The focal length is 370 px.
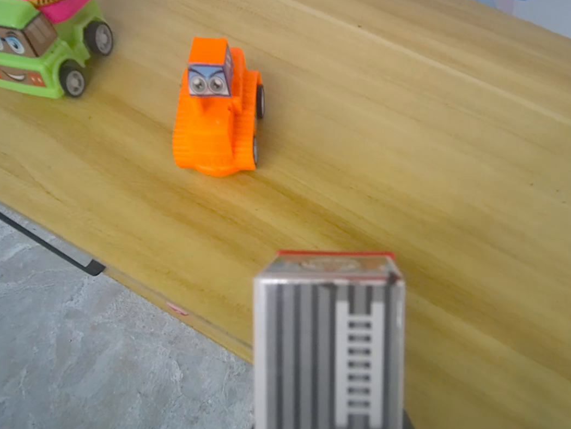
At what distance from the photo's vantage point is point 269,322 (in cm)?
6.8

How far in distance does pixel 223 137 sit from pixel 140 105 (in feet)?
0.179

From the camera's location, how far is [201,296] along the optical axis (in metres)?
0.129

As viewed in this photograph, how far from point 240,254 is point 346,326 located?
0.074 metres

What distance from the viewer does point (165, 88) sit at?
0.551 feet

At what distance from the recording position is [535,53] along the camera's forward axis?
0.560 ft

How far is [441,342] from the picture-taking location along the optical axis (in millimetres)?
117

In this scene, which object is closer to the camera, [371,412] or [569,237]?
[371,412]

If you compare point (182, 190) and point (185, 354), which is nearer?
point (182, 190)

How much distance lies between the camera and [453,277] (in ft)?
0.412

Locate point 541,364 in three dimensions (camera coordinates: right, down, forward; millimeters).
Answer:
(86, 47, 112)

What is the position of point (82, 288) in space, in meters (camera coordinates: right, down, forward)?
(-0.161, 0.056, 0.320)

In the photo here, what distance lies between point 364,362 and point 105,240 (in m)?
0.108

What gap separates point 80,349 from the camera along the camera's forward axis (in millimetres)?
301

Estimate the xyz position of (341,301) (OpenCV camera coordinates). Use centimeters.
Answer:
(1.0, 1.5, 6.5)

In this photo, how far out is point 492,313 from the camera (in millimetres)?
120

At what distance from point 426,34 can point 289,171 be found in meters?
0.102

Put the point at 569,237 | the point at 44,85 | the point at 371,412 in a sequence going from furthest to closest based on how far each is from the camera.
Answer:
the point at 44,85, the point at 569,237, the point at 371,412

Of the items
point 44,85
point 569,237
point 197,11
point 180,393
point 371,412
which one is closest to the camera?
point 371,412

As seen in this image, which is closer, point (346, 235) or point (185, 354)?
point (346, 235)

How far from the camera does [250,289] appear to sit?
129 millimetres

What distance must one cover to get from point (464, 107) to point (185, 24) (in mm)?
136

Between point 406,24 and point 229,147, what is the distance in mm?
116
